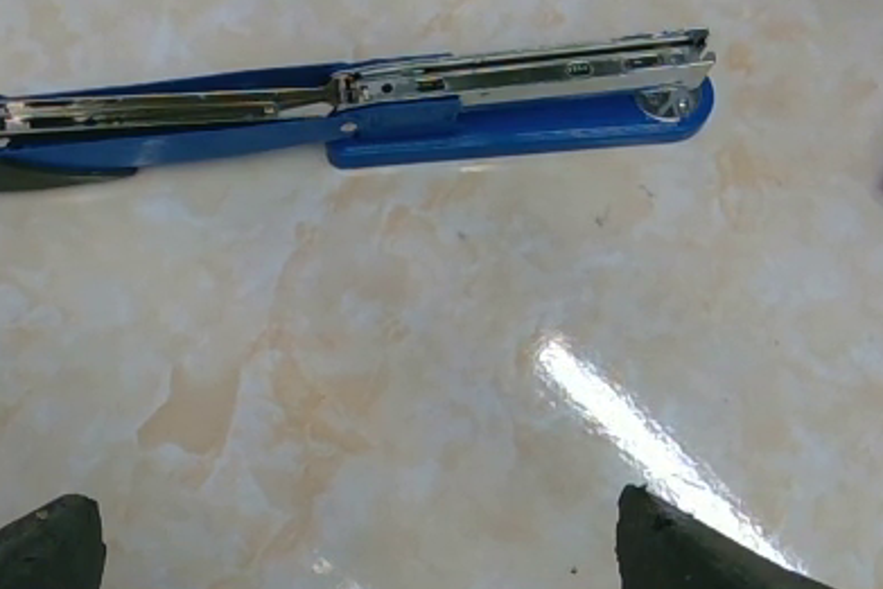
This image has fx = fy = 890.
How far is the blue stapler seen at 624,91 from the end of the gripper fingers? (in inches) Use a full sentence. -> The gap from the gripper tips to the blue stapler seen at 624,91 is around 9.8 inches.
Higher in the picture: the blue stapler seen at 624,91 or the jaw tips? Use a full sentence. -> In the picture, the blue stapler seen at 624,91 appears higher than the jaw tips.
